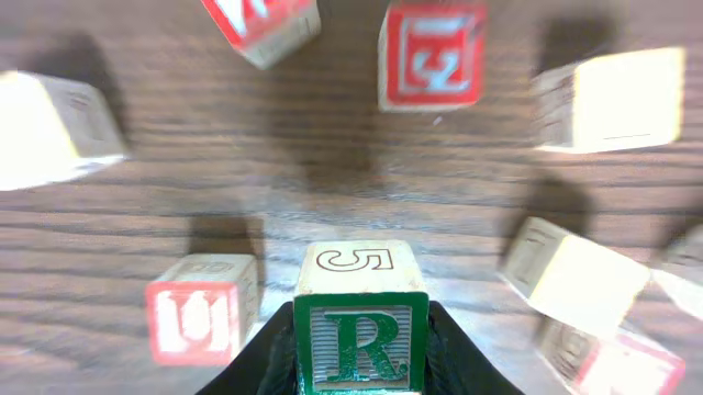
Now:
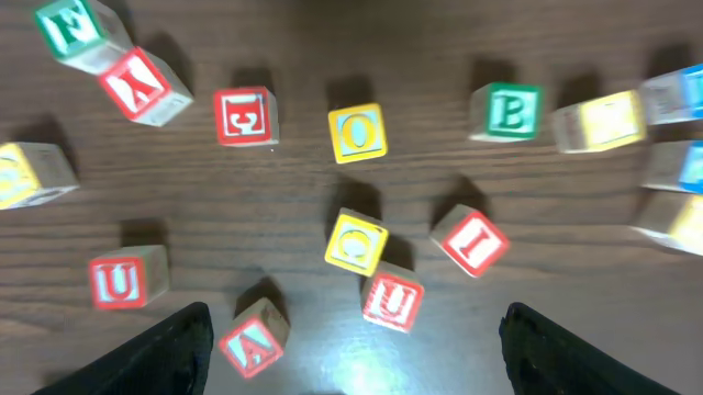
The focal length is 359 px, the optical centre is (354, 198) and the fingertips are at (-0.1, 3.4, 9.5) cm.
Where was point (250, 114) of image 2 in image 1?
[447, 56]
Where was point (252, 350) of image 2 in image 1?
out of view
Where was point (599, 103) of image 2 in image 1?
out of view
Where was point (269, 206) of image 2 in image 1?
[423, 208]
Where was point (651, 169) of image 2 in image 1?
out of view
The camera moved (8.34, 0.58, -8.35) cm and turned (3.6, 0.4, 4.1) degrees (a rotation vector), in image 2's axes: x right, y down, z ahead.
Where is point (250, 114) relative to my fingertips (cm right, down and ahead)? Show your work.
Same point in image 1: (447, 56)
Lens distortion: small
Corrected for the turn = (447, 56) rotated by (-3.6, -0.4, -4.1) degrees = (433, 76)
Shift in x = 433 - 250 = 183 px
Pixels from centre = 433 - 354 = 79 px
Depth = (focal length * move right - pixels from centre * move ahead) / shift = (359 * 8.34 - 79 * (-8.35)) / 183 = (2994.06 - (-659.65)) / 183 = 3653.71 / 183 = 20.0 cm
Right of the camera = (x - centre x) * depth / focal length = (250 - 354) * 20.0 / 359 = -5.8 cm
Down from the camera = (y - centre y) * depth / focal length = (114 - 198) * 20.0 / 359 = -4.7 cm
Offset = (right, down, depth) - fingertips = (-5.8, -4.7, 20.0) - (-0.1, 3.4, 9.5) = (-5.7, -8.1, 10.5) cm
Between the fingers? no
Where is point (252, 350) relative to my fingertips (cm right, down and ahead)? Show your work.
Same point in image 1: out of view, so can't triangulate
Depth by eye ≈ 21.2 cm
Right of the camera = (x - centre x) * depth / focal length = (252 - 354) * 21.2 / 359 = -6.0 cm
Down from the camera = (y - centre y) * depth / focal length = (350 - 198) * 21.2 / 359 = 9.0 cm
Offset = (right, down, depth) - fingertips = (-6.0, 9.0, 21.2) - (-0.1, 3.4, 9.5) = (-5.9, 5.6, 11.7) cm
Between the fingers? no
